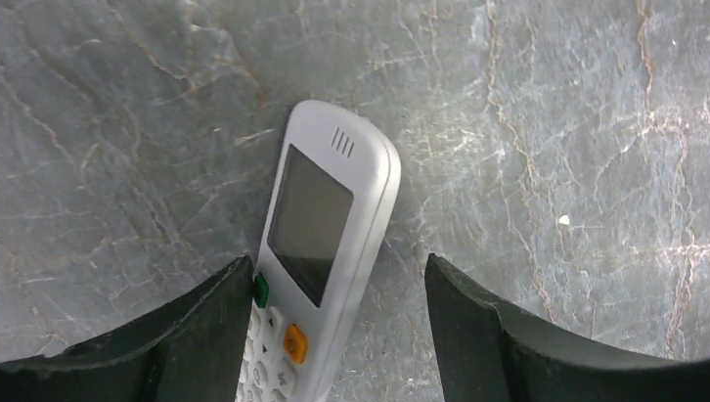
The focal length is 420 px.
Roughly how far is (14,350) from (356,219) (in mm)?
152

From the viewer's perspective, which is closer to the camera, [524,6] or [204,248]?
[524,6]

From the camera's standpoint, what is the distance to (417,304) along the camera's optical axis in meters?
0.171

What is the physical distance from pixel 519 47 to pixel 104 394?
13.8 cm

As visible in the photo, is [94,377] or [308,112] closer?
[94,377]

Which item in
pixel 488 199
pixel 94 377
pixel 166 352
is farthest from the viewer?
pixel 488 199

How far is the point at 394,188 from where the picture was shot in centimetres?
10.4

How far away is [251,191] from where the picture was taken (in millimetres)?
142

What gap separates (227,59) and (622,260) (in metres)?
0.170

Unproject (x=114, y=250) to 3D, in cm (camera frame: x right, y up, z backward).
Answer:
(-8.5, -1.8, -14.5)

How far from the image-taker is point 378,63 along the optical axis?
0.427 ft

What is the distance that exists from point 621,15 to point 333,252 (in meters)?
0.116

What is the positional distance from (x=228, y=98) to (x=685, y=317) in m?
0.217

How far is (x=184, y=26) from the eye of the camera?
0.120 m

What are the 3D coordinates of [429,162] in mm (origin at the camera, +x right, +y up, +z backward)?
(25, 13, -146)

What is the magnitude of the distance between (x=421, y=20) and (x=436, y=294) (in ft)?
0.275

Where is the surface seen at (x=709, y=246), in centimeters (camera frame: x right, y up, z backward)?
(14.7, -1.9, -17.6)

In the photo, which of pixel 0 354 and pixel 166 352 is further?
pixel 0 354

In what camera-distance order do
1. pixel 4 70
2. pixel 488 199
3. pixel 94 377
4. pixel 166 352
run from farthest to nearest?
pixel 488 199 > pixel 4 70 > pixel 166 352 > pixel 94 377

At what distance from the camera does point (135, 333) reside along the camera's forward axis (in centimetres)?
8.0

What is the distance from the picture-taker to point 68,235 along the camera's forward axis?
0.141 m

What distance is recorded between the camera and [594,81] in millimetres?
141

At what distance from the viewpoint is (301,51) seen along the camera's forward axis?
126mm
